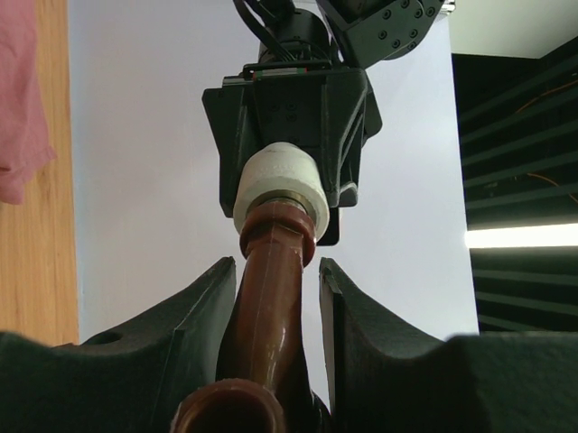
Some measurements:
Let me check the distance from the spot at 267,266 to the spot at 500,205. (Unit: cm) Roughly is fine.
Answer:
287cm.
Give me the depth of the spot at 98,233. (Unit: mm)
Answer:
803mm.
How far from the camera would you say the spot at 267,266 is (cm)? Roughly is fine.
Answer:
12cm.
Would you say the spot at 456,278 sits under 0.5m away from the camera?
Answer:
Nope.
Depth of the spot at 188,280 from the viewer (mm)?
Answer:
836mm.
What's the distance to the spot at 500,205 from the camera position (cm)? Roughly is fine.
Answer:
260cm.
